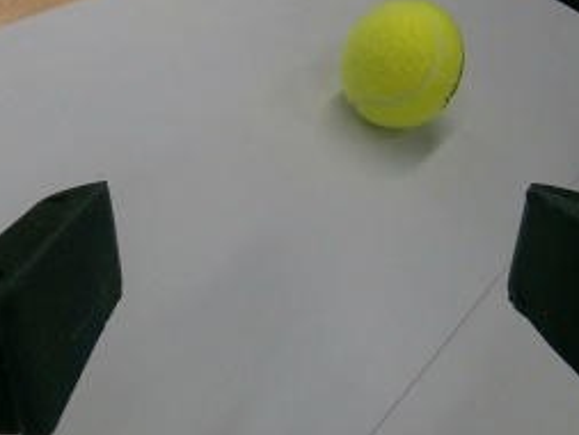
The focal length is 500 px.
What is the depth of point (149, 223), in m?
0.23
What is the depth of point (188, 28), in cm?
31.7
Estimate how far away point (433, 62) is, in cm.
24.6
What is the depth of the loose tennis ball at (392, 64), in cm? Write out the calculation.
Real span: about 6.2 cm
Opposite edges: (342, 64), (463, 64)
Span in the image = 463 - 342 = 121 px
Depth = focal length * real span / span in the image = 500 * 6.2 / 121 = 25.6 cm
